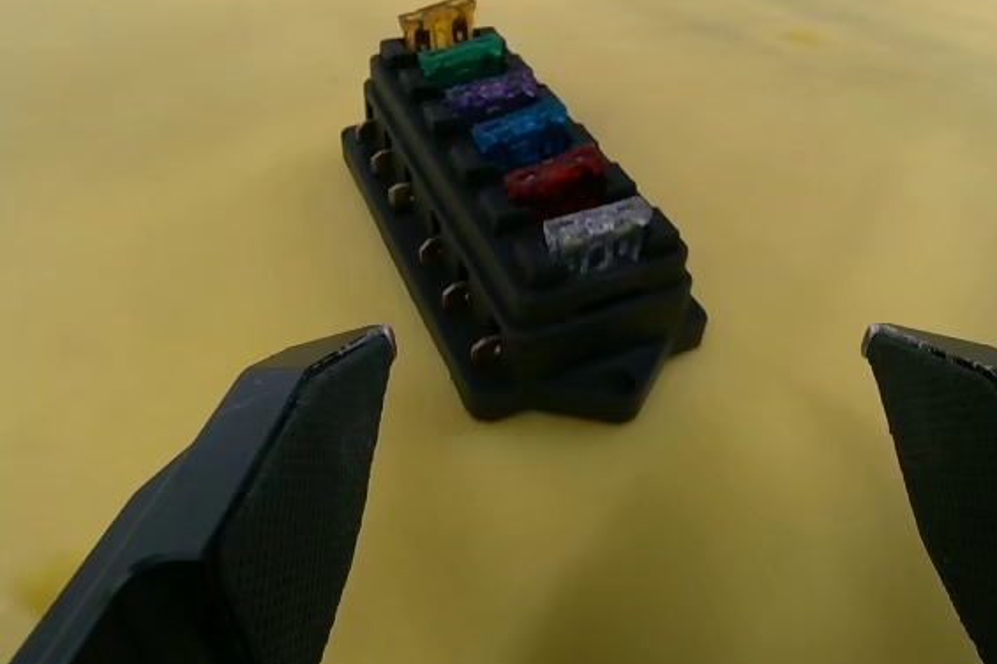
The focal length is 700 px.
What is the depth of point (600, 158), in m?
0.13
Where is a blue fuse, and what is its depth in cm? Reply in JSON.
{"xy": [516, 140], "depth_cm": 13.8}
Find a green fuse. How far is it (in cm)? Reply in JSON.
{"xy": [468, 60], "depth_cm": 15.9}
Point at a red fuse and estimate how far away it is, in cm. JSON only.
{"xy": [562, 184], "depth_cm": 13.0}
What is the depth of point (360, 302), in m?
0.15
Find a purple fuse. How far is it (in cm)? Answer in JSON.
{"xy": [484, 99], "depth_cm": 14.9}
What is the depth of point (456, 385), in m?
0.13
